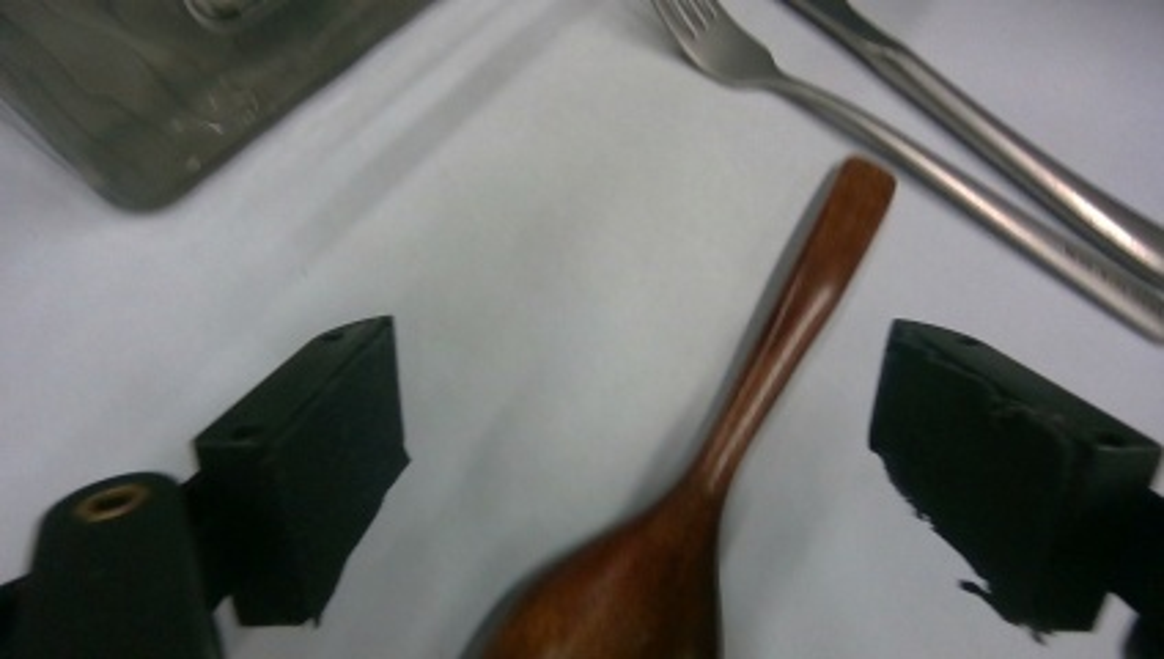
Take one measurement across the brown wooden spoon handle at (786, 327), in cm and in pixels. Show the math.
Real size ≈ 1.1 cm
Edges: (770, 319), (812, 340)
Apparent size = √((812 − 770)² + (340 − 319)²) = 47 px
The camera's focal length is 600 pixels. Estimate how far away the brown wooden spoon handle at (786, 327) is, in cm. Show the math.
Depth = focal length × real size / apparent size = 600 × 1.1 / 47 = 14.0 cm
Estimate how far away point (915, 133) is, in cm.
17.8
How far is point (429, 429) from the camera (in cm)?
12.6
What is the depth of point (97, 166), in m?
0.121
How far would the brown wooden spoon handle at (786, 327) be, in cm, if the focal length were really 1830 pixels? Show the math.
Depth = focal length × real size / apparent size = 1830 × 1.1 / 47 = 42.8 cm
